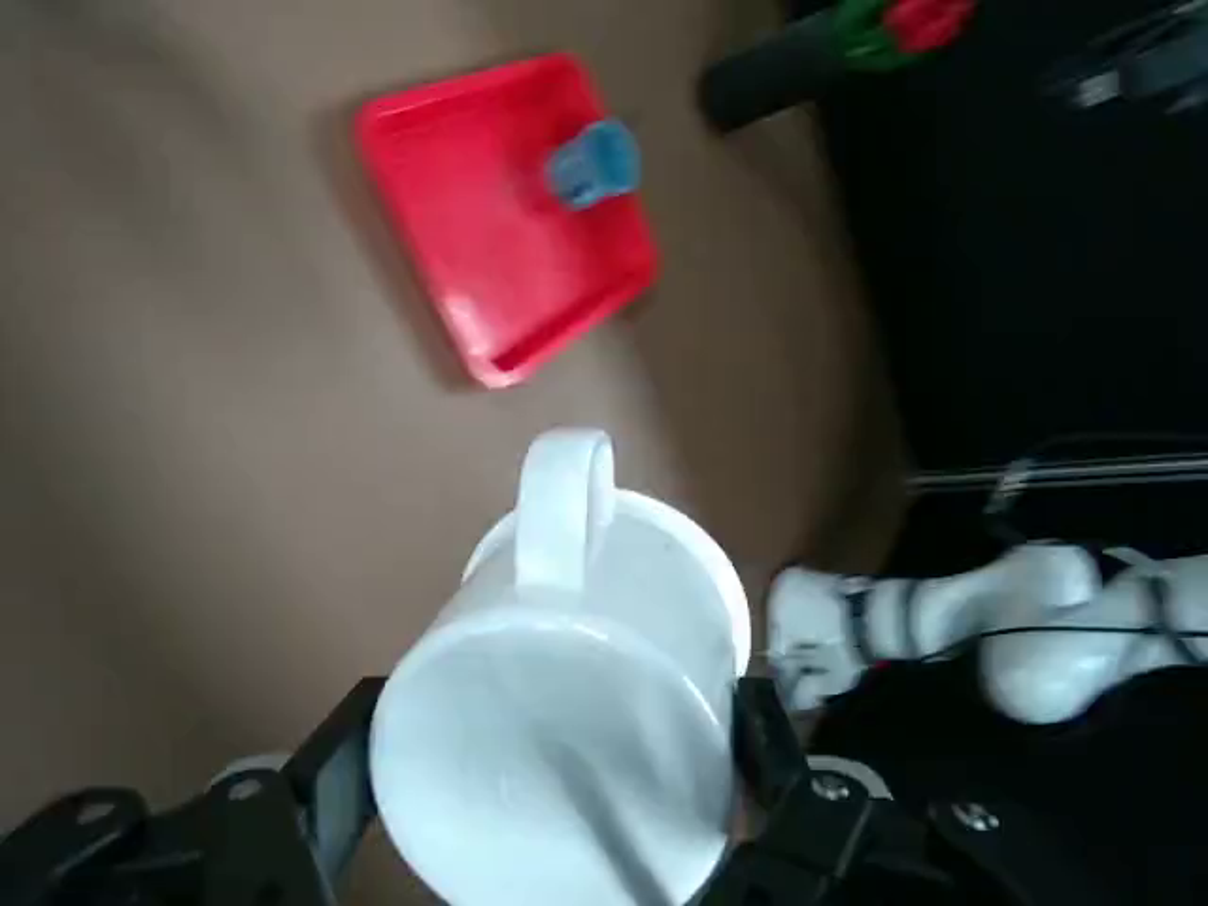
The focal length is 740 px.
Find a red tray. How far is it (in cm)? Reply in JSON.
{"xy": [521, 272], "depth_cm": 73.9}
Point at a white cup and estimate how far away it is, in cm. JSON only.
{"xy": [552, 763], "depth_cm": 12.3}
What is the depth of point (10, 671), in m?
0.411
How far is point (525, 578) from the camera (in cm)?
12.8
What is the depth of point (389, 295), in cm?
61.7
